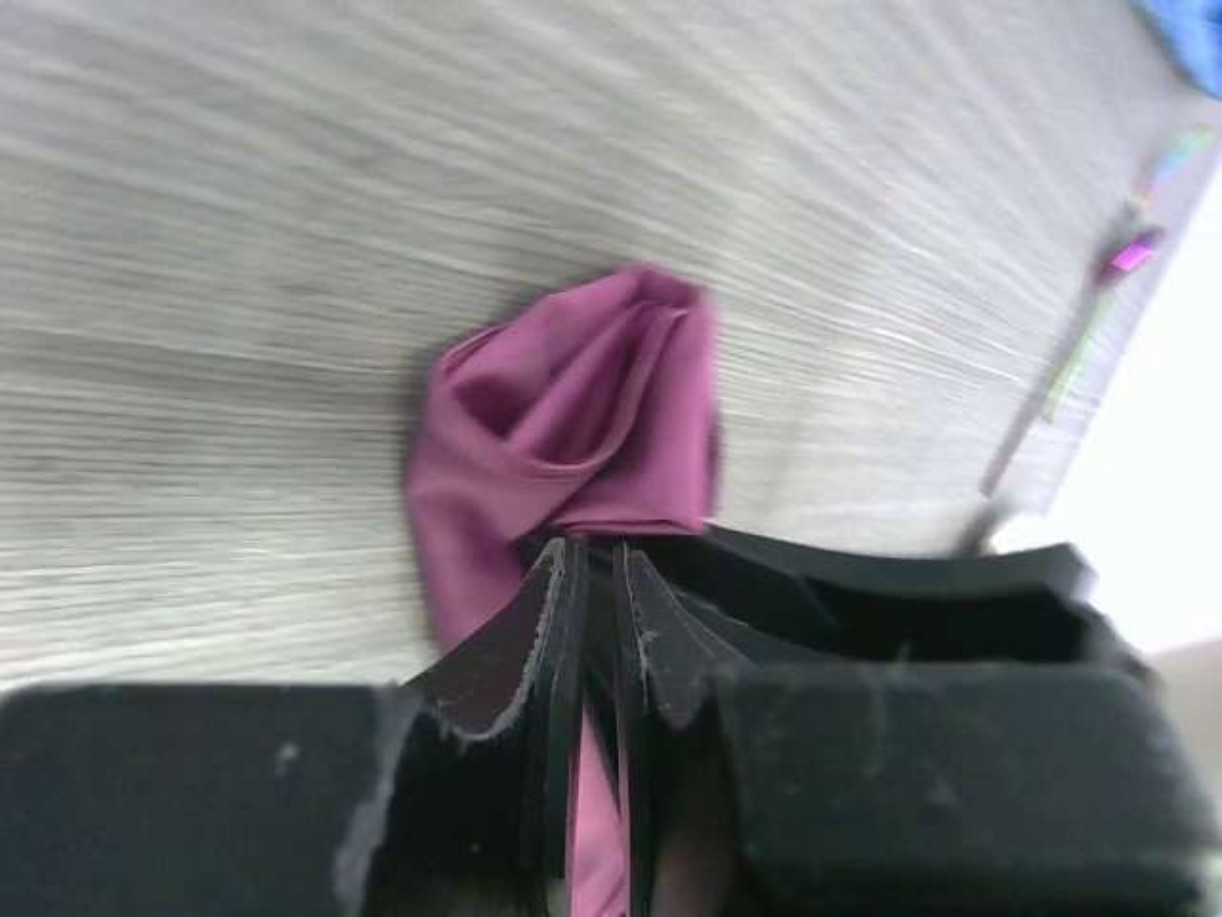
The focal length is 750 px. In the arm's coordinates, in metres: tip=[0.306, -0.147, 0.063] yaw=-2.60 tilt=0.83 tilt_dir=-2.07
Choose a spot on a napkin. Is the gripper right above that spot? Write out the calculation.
Napkin: pixel (573, 411)
Where the gripper would land: (486, 486)
Offset right in the picture ≈ 0.025 m
Offset up in the picture ≈ 0.012 m
Picture right, in the arm's axes = (cos(yaw), sin(yaw)) = (cos(-2.60), sin(-2.60)) = (-0.857, -0.516)
Picture up, in the arm's axes = (-sin(yaw), cos(yaw)) = (0.516, -0.857)
Move = offset right * picture right + offset up * picture up = 0.025 * (-0.857, -0.516) + 0.012 * (0.516, -0.857) = (-0.015, -0.023) m
Target = tip + move = (0.306, -0.147) + (-0.015, -0.023) = (0.291, -0.170) m
Distance to move = sqrt((-0.015)^2 + (-0.023)^2) = 0.027 m
Lined up (within 0.02 m)? 0.027 >= 0.02, so no
